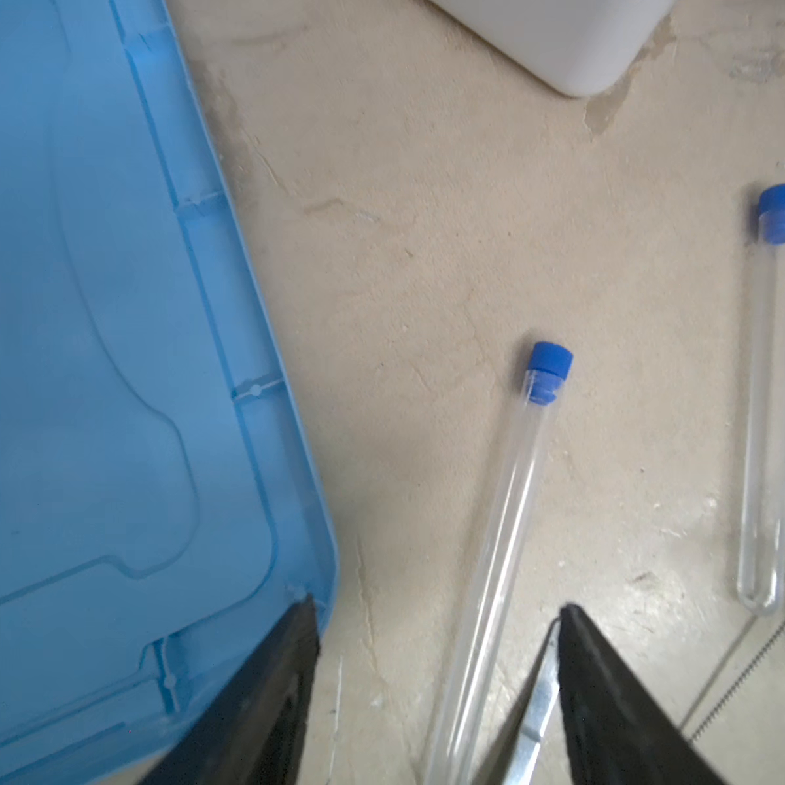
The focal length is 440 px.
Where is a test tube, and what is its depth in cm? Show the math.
Location: (782, 203)
Edges: (760, 614), (781, 184)
Size in pixels = sqrt((781 - 760)^2 + (614 - 184)^2) = 431 px
True size: about 16.2 cm
Depth = focal length * true size / size in pixels = 440 * 16.2 / 431 = 16.5 cm
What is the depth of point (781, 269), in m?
0.191
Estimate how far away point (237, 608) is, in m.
0.156
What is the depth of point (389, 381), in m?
0.175
